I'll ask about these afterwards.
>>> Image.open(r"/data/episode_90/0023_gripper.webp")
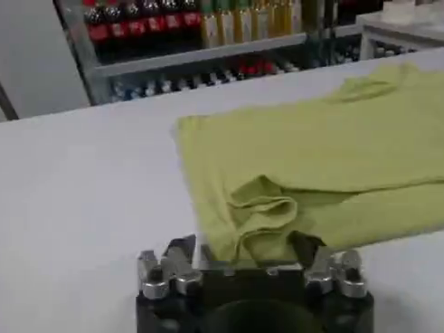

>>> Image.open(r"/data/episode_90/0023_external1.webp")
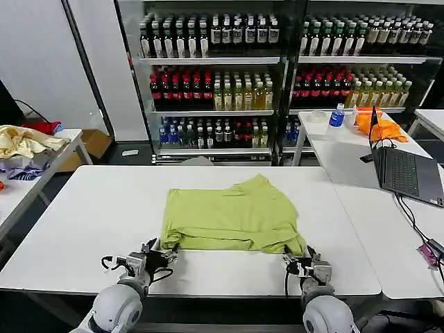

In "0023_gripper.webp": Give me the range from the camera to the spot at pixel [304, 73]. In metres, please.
0.588 metres.
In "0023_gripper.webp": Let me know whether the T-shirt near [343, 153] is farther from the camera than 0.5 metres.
No.
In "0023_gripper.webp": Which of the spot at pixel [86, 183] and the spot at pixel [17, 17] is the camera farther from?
The spot at pixel [17, 17].
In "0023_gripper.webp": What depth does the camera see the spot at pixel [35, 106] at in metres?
1.769 metres.
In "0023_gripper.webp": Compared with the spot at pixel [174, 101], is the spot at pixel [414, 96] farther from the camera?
No.
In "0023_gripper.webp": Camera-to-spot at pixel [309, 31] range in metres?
1.240 metres.
